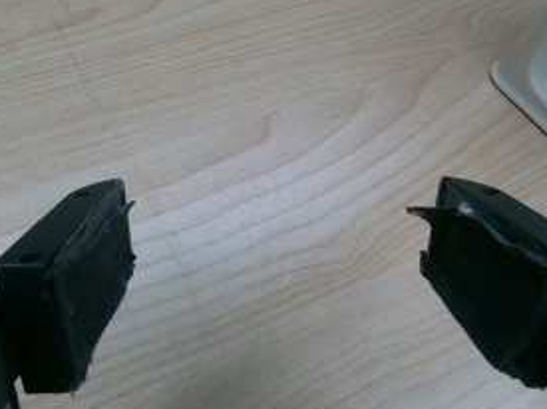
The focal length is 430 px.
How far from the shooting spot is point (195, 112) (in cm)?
19.3

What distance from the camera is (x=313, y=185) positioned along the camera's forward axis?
0.182 meters

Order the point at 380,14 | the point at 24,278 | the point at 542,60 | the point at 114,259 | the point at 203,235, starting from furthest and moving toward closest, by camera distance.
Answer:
the point at 380,14 → the point at 542,60 → the point at 203,235 → the point at 114,259 → the point at 24,278

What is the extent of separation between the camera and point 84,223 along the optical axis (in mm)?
82

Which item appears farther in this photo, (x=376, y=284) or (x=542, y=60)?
(x=542, y=60)

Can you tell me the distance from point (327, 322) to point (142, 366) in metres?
0.064

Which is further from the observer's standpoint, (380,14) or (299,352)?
(380,14)

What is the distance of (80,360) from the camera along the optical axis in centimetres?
7.7

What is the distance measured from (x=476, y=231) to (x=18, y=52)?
204 millimetres

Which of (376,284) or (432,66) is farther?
(432,66)

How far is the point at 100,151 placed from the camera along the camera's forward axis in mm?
173

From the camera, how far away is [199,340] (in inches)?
5.54

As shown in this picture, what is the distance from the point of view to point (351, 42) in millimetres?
236

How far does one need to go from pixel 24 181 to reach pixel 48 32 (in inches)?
3.41

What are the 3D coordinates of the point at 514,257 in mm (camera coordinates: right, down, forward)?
(44, 10, 81)

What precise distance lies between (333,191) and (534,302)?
0.110m

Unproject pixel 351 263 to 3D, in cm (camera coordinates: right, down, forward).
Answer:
(2.9, 2.2, 16.6)

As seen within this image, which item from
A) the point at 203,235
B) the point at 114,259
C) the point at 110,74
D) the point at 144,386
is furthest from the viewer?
the point at 110,74

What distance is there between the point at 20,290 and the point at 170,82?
0.490 feet

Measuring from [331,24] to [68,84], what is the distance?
14.1 centimetres

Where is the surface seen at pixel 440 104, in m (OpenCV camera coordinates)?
(0.083, -0.050, 0.221)

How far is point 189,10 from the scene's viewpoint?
228 mm

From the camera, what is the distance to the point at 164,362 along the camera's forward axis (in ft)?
0.443
